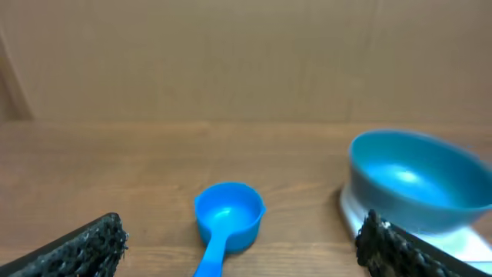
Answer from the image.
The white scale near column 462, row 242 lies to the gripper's right.
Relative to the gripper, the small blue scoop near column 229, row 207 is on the left.
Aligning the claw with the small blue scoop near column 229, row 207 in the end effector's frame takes 2.5 cm left and 17.6 cm down.
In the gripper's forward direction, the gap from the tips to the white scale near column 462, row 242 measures 15.0 cm.
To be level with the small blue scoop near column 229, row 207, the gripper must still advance 21.1 cm.
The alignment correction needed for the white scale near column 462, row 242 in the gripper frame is 26.9 cm right and 18.0 cm down.
